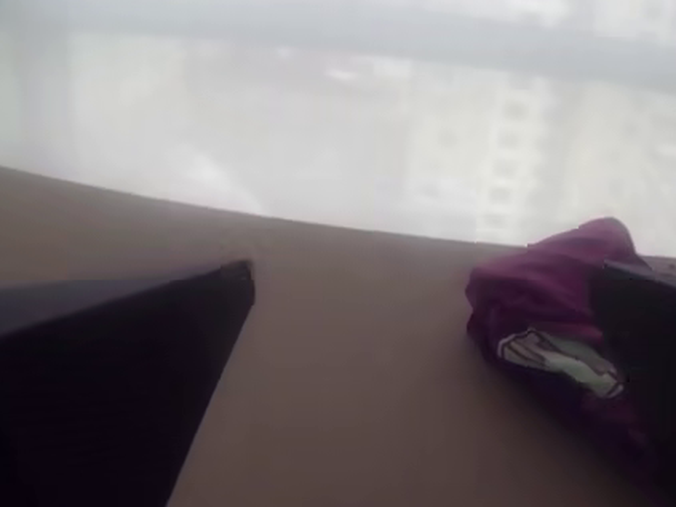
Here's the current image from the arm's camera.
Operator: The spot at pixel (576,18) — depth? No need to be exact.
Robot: 58 cm.
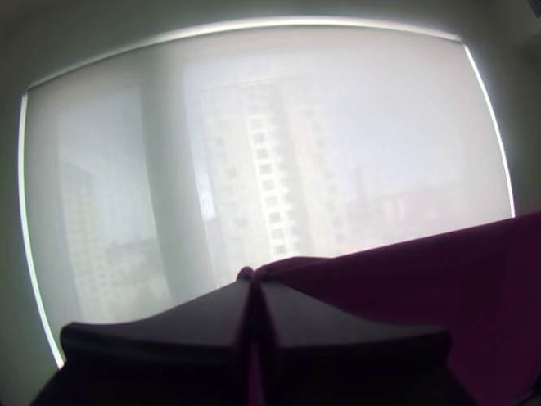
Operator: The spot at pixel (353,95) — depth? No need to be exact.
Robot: 85 cm.
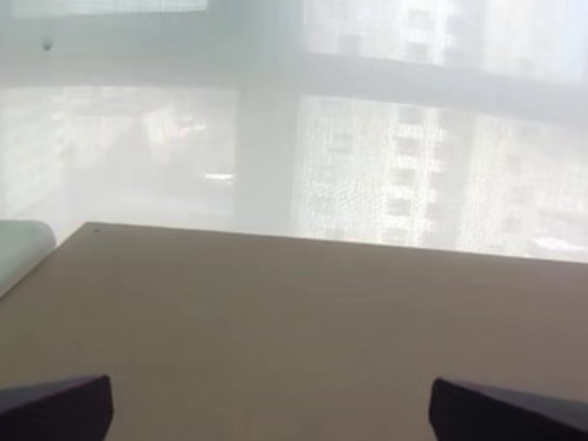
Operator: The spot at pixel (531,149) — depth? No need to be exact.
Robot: 72 cm.
